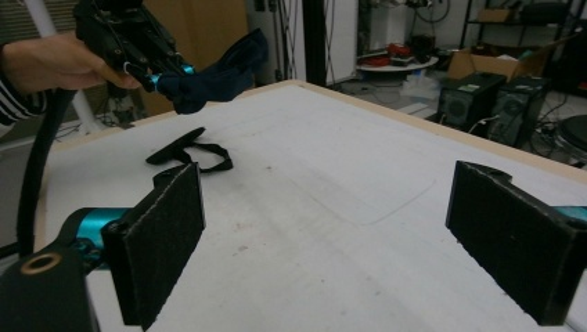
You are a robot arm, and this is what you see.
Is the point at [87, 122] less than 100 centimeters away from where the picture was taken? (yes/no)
No
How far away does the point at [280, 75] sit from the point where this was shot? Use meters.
That's 2.275 meters.
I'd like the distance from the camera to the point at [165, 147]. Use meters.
Roughly 0.460 meters from the viewpoint.
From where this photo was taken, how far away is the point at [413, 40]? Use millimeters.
About 3054 millimeters from the camera.
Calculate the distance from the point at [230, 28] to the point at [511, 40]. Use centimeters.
Roughly 240.0 centimeters in a straight line.
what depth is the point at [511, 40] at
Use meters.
Around 2.591 meters.
